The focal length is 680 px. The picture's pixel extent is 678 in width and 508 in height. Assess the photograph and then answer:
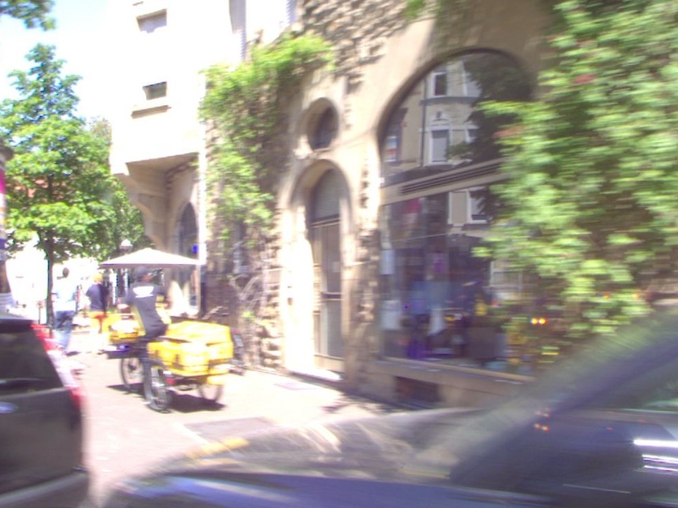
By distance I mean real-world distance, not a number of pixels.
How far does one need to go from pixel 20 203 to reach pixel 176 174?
828cm

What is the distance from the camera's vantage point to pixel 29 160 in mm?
21317

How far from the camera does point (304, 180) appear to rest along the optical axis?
1083 centimetres

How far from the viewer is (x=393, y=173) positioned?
9.40m

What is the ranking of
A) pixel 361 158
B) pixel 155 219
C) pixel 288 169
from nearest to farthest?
pixel 361 158 < pixel 288 169 < pixel 155 219

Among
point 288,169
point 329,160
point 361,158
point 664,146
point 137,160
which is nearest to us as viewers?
point 664,146

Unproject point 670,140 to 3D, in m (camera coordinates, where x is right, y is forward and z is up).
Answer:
(2.24, 5.06, 0.74)

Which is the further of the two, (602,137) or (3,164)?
(3,164)

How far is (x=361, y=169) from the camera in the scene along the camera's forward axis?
934 centimetres

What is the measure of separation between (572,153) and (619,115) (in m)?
0.40

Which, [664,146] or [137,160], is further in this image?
[137,160]

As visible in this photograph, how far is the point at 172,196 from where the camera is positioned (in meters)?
16.7

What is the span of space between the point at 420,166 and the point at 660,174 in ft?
16.5

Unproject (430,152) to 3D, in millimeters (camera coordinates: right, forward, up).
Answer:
(1287, 10322, 1409)

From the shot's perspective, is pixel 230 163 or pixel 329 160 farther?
pixel 230 163

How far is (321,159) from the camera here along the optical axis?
10.3 m

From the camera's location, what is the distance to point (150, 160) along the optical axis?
15459 mm

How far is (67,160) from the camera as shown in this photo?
80.0 feet

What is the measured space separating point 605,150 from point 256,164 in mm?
7569

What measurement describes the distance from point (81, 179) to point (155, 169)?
33.2 ft

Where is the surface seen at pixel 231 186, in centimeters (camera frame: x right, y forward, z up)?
(-199, 1250, 118)

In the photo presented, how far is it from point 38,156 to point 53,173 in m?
1.73

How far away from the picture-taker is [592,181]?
5.28 meters
